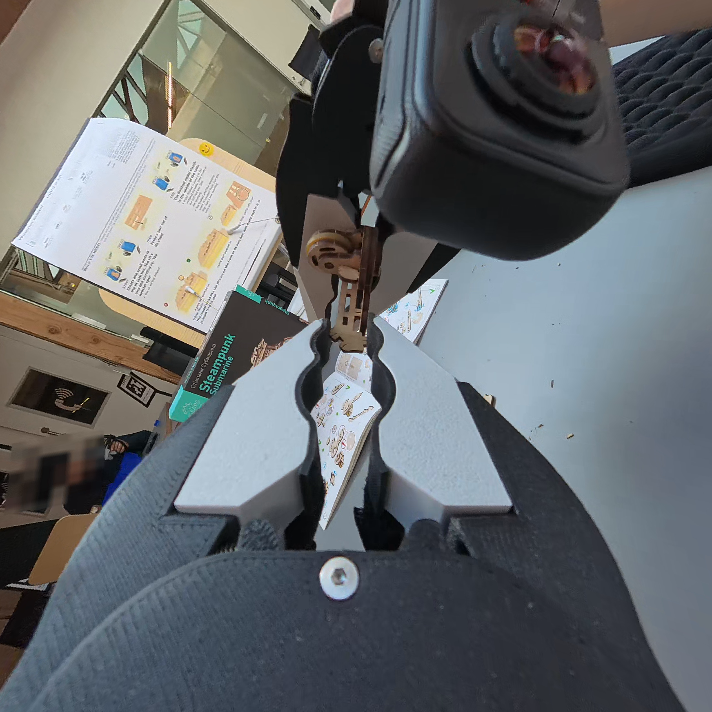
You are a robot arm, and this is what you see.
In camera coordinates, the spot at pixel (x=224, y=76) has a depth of 3812 millimeters.
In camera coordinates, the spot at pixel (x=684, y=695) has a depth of 139 millimeters.
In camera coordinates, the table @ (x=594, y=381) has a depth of 211 millimeters.
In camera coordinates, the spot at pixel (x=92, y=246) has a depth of 538 millimeters.
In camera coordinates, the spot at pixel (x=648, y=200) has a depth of 228 millimeters.
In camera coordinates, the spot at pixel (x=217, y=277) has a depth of 573 millimeters.
